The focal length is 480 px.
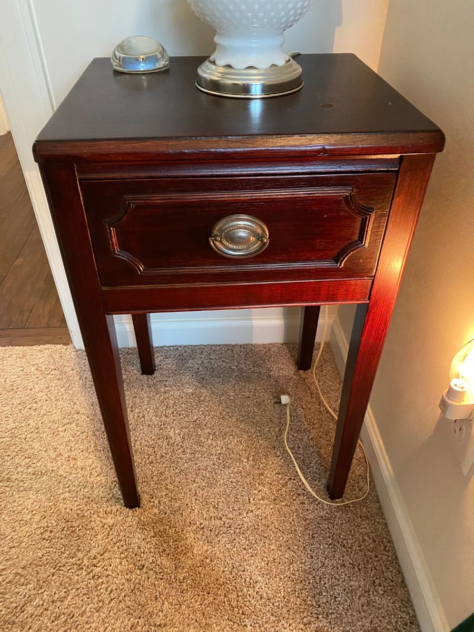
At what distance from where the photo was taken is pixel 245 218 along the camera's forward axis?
0.61m

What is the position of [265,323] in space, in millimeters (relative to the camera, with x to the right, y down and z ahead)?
(82, 20, 1373)

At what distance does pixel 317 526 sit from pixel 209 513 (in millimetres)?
220

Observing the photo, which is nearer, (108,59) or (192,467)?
(108,59)

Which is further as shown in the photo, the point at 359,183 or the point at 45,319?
the point at 45,319

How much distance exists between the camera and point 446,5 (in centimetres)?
72

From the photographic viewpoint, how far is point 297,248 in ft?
2.13

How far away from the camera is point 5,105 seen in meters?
1.01

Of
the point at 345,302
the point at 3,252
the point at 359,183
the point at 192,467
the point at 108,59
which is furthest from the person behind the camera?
the point at 3,252

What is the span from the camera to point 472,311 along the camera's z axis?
682 millimetres

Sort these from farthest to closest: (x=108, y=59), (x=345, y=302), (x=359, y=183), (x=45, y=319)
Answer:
(x=45, y=319) > (x=108, y=59) > (x=345, y=302) > (x=359, y=183)

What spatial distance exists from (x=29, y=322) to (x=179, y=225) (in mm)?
1099

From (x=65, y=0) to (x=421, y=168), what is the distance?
2.48ft

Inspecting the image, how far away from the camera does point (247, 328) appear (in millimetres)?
1387

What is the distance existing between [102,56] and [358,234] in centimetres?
68

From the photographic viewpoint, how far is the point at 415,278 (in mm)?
868

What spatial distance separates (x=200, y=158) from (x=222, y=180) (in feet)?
0.13

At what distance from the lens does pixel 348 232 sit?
25.2 inches

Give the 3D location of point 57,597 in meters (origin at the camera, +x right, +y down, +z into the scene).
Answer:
(-0.32, 0.51, 0.87)

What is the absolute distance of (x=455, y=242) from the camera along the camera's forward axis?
2.39ft

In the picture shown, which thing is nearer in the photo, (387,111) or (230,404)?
(387,111)

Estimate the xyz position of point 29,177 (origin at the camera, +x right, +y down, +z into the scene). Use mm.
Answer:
(-472, -314, 1097)

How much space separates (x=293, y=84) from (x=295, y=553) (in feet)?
2.72
